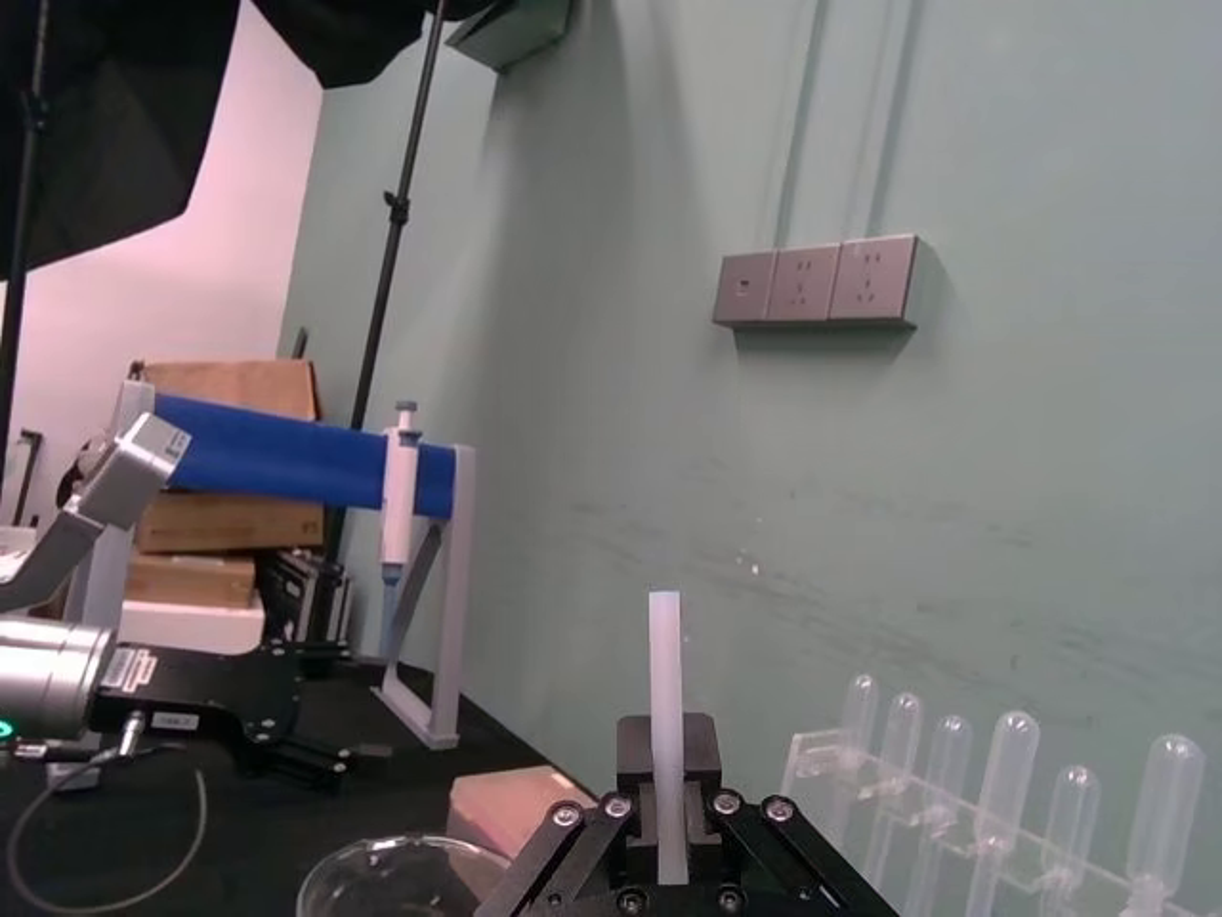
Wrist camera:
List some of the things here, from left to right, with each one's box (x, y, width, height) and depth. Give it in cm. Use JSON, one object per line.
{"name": "cardboard box", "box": [118, 596, 145, 59], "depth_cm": 157.1}
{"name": "cardboard box", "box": [124, 554, 132, 54], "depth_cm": 164.4}
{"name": "cardboard box", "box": [136, 493, 187, 61], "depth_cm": 167.1}
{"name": "cardboard box", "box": [141, 359, 178, 61], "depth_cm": 171.3}
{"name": "clear glass dish", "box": [296, 835, 214, 82], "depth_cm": 31.0}
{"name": "wall power socket", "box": [714, 235, 204, 94], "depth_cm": 78.6}
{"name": "clear test tube rack", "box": [781, 676, 441, 241], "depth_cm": 30.5}
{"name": "white pipette", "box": [823, 674, 55, 172], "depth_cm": 33.1}
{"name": "clear plastic test tube", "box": [840, 674, 38, 94], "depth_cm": 33.2}
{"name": "white pipette", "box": [863, 693, 59, 195], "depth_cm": 31.4}
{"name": "white pipette", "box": [901, 716, 71, 201], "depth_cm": 29.3}
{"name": "white pipette", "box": [964, 711, 75, 206], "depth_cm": 27.3}
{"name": "white pipette", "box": [1041, 766, 59, 151], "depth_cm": 25.5}
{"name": "white pipette", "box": [1121, 736, 84, 181], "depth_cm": 24.2}

